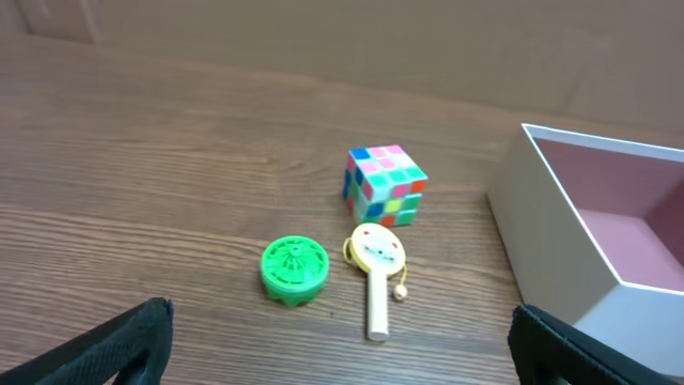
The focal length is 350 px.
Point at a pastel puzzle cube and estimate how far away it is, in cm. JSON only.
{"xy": [386, 180], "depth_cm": 30.3}
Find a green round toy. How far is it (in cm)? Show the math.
Location: (295, 263)
Edges: (294, 235), (294, 306)
Apparent span = 306 − 235 = 71 px
Real span ≈ 5.5 cm
Distance = focal length × real span ÷ apparent span = 350 × 5.5 ÷ 71 = 27.1 cm
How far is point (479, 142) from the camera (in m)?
0.489
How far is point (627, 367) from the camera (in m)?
0.061
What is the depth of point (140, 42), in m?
0.569
